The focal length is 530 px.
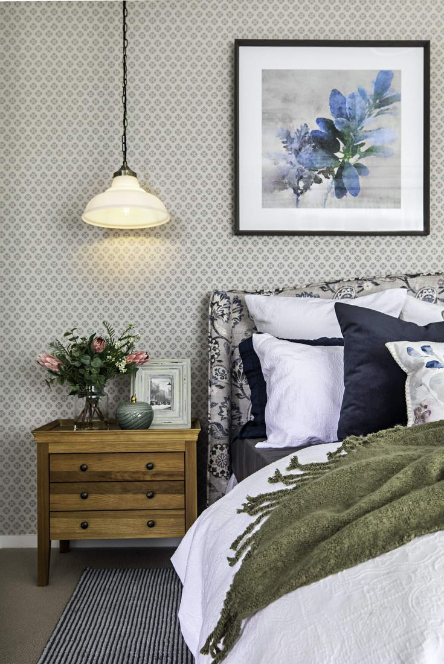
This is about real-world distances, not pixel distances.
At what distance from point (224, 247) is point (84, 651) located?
1.76 metres

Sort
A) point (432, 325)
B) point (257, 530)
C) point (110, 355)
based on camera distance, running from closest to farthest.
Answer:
point (257, 530) → point (432, 325) → point (110, 355)

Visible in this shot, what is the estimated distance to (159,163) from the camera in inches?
102

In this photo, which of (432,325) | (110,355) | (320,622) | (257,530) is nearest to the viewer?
(320,622)

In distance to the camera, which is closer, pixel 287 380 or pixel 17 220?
pixel 287 380

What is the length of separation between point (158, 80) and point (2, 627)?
2.41 metres

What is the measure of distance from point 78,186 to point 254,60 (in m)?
1.05

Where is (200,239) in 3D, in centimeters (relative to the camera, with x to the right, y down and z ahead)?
(-10, -45, 260)

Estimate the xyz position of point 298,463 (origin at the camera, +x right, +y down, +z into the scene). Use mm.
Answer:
(186, 321, 1298)

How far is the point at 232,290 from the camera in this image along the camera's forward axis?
2574mm

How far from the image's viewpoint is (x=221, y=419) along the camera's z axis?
2377mm

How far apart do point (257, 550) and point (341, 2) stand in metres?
2.66

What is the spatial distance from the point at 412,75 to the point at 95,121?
5.12 ft

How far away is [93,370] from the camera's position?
7.14 ft

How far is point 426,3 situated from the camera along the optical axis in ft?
8.55

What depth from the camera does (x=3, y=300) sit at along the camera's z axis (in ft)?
8.52

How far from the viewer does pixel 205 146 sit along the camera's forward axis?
103 inches

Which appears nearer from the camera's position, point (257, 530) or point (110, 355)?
point (257, 530)

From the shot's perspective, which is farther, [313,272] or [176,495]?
[313,272]

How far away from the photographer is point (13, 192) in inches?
102

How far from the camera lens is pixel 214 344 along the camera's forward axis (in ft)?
8.01

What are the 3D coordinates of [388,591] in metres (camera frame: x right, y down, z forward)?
(0.21, 0.32, 0.66)

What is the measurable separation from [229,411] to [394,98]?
172 centimetres
